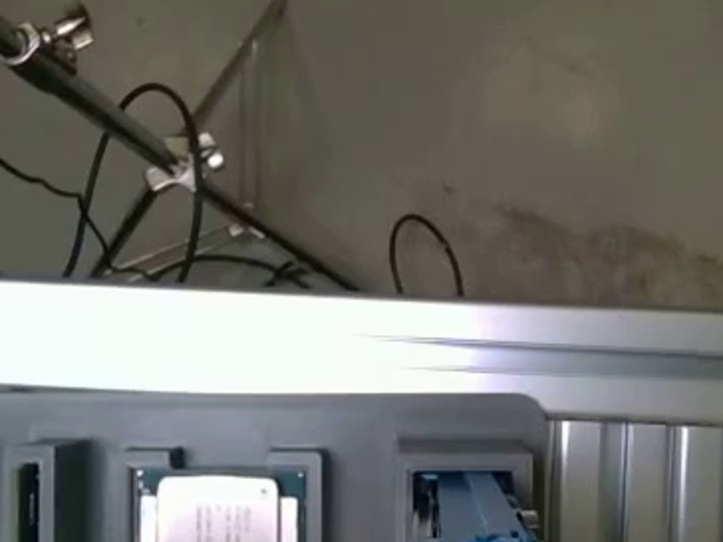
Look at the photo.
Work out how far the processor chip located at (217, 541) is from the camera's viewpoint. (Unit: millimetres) Around 234 millimetres.
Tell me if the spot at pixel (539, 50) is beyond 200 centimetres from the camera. No.
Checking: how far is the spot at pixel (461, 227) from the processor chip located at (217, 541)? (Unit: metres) Around 0.901 metres.
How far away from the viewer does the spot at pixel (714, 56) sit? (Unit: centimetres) Around 111.8 centimetres.
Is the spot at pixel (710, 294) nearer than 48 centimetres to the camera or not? No.
